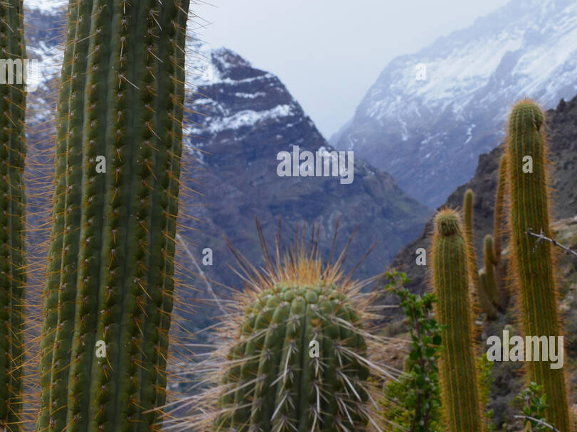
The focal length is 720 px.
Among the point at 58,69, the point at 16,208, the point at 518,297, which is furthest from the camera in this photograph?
the point at 518,297

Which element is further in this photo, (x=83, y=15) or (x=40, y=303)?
(x=40, y=303)

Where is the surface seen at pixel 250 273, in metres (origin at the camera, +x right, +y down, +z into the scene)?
(-0.18, 0.28, 3.53)

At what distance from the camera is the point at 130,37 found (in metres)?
3.63

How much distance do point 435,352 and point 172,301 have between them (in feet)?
4.77

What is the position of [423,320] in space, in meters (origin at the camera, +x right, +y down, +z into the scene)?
(0.75, 0.58, 3.96)

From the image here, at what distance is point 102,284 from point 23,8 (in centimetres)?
251

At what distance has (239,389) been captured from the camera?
3.04 m

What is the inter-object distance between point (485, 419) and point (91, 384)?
4098 millimetres

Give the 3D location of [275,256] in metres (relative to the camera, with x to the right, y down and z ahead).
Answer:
(-0.06, 0.20, 3.52)

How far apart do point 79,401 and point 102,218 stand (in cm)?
90

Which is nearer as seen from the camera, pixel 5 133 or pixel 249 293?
pixel 249 293

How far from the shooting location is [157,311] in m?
3.67

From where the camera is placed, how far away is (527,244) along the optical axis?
649cm

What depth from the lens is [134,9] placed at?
3.65 metres

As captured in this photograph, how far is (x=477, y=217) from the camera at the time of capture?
116 feet

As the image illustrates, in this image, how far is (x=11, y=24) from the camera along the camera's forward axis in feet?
15.8

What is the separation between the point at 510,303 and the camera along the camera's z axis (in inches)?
774

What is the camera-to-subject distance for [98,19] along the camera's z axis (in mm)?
3640

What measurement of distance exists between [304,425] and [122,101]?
1777 mm

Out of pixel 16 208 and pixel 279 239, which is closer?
pixel 279 239

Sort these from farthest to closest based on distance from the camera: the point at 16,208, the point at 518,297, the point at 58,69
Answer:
the point at 518,297 → the point at 16,208 → the point at 58,69

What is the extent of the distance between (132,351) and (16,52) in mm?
2405
